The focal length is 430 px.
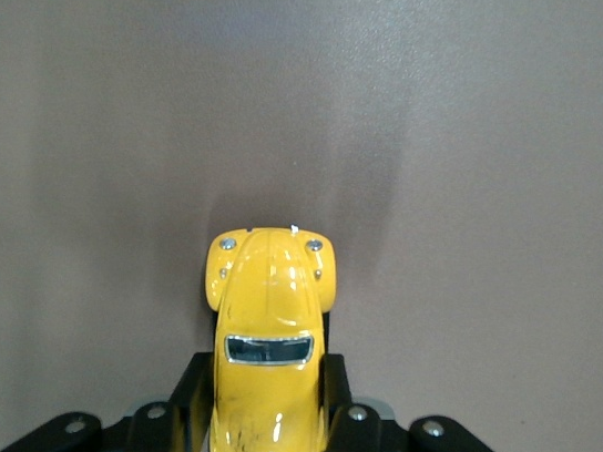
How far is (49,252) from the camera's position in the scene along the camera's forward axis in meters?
0.161

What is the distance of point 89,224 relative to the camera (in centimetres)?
16.0

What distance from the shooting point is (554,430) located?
187mm

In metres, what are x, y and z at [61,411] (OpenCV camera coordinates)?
(-0.097, 0.075, 0.172)

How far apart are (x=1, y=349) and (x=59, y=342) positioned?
2.2 centimetres

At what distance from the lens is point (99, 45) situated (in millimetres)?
150

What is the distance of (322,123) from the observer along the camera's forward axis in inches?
6.29

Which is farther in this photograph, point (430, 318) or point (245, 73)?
point (430, 318)

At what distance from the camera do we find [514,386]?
0.182 meters

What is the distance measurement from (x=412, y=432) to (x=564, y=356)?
111mm

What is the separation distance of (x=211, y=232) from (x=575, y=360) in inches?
6.37

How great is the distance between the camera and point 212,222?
0.163 m

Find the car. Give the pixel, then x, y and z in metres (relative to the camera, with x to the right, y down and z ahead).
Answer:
(268, 347), at (-0.011, 0.039, 0.138)

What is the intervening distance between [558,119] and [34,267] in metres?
0.209

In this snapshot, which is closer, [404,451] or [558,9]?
[404,451]

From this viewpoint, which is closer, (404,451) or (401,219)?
(404,451)

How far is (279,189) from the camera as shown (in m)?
0.163

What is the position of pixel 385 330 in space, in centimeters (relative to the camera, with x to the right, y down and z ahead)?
(3.4, 4.3, 17.5)
